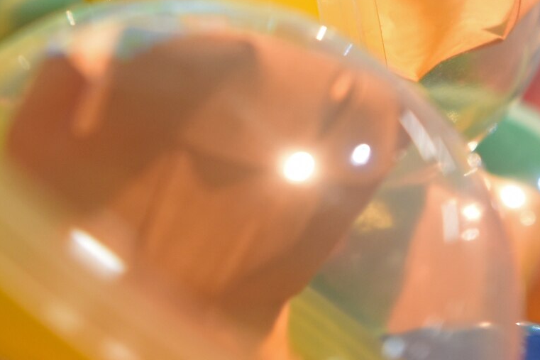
> Estimate the distance from the camera to pixel (114, 256).
7.0 in.
> What is the distance between the camera and pixel (64, 297)?
6.8 in.
> Which is farther out, the folded paper slip located at (210, 162) or the paper ticket inside capsule located at (455, 8)?
The paper ticket inside capsule.
> Camera distance of pixel (265, 191)?
7.3 in.
> is the camera less than 3 in away from pixel (208, 268)
No.
> Quick check: how far is pixel (114, 256) from the folded paper slip located at (210, 162)?
0.6 in.
